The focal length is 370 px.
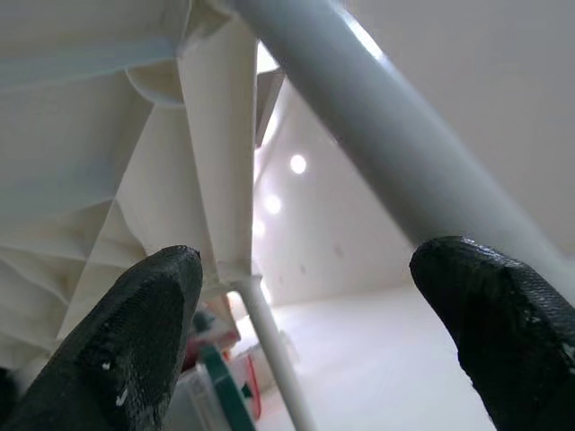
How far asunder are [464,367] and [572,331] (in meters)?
0.03

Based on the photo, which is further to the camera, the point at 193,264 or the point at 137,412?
the point at 193,264

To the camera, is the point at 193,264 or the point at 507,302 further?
the point at 193,264

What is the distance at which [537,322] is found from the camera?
6.1 centimetres

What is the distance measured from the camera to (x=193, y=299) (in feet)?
0.31

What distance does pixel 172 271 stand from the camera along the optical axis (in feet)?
0.26

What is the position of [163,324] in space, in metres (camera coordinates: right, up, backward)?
(-0.025, -0.023, -0.075)

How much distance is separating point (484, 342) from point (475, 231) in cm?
3.5

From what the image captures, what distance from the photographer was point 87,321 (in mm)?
65

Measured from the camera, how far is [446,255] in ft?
0.28

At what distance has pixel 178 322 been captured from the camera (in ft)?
0.27

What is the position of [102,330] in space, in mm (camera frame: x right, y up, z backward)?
(-30, -19, -60)

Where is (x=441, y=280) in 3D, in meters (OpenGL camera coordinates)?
(0.037, -0.016, -0.087)

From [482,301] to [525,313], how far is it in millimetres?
11

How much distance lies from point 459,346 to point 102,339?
74 millimetres

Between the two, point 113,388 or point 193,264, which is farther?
point 193,264

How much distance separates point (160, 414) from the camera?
0.07 metres

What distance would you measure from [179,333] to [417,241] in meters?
0.07

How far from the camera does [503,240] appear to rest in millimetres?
98

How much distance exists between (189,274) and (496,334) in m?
0.07

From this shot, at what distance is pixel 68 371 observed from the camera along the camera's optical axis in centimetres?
5.6
